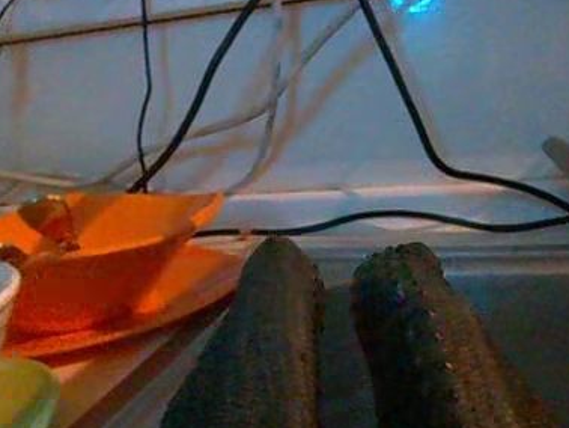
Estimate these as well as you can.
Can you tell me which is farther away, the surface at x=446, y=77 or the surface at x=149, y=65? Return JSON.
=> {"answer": "surface at x=149, y=65"}
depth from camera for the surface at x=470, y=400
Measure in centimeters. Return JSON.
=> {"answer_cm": 6.2}
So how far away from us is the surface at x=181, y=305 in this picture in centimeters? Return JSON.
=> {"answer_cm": 37.2}
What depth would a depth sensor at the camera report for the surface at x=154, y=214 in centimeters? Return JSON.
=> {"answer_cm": 43.5}
